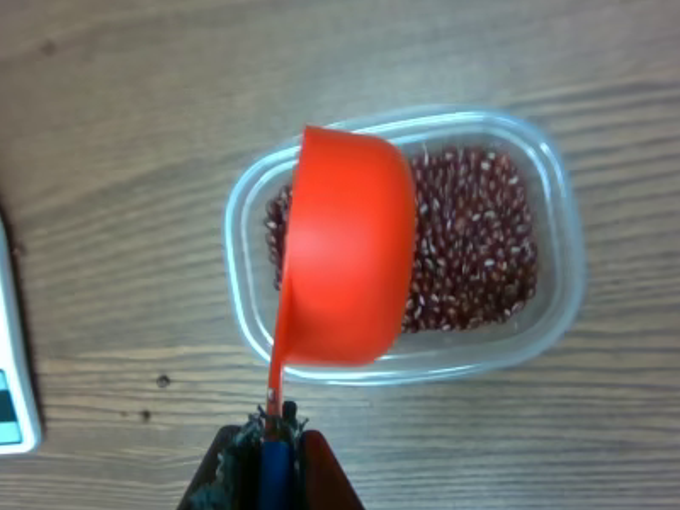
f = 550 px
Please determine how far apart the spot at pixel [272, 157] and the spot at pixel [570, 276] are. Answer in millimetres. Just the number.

142

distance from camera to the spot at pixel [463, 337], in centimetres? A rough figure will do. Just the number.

28

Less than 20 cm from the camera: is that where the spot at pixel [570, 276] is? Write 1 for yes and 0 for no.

0

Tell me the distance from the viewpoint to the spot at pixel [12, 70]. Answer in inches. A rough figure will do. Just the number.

14

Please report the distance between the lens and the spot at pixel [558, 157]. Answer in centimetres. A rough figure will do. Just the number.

24

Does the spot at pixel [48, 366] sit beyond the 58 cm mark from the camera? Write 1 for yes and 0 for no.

0

